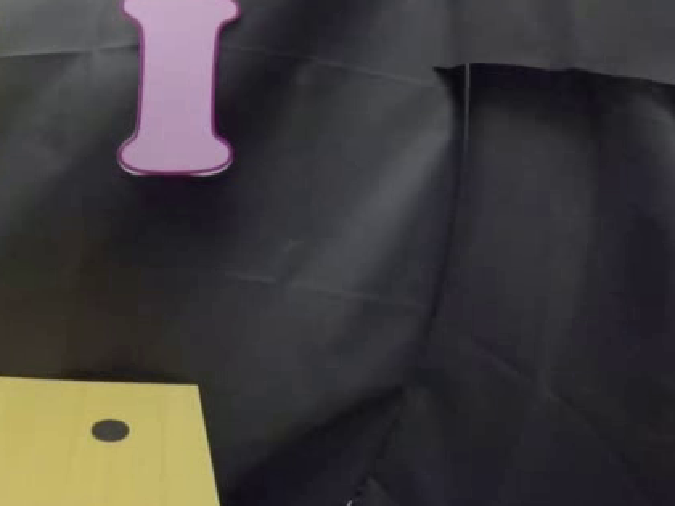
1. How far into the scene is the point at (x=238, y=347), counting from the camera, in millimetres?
~839 millimetres
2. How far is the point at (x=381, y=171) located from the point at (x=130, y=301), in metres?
~0.462 metres
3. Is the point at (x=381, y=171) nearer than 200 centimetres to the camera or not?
yes
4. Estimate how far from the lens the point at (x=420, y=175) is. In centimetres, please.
~86.1 centimetres
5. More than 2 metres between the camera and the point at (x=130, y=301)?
no
